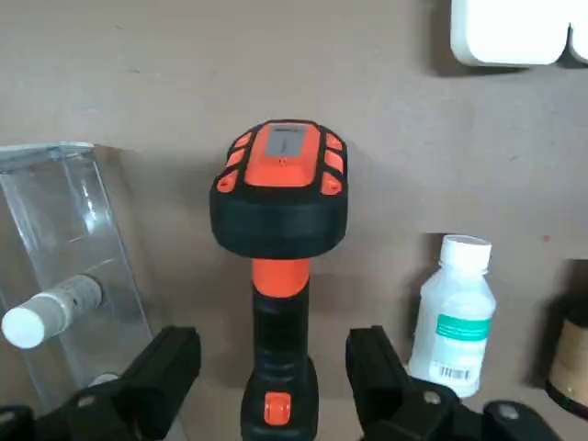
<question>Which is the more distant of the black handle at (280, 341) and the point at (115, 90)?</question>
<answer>The point at (115, 90)</answer>
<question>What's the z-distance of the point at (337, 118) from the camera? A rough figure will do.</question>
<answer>24 centimetres</answer>
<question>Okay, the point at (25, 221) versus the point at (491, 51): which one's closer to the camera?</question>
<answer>The point at (491, 51)</answer>
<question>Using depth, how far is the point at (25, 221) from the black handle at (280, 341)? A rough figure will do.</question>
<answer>22 centimetres</answer>
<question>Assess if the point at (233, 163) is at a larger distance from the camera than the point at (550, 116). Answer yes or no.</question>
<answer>No</answer>
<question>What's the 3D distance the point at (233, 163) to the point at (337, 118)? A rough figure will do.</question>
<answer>8 centimetres</answer>
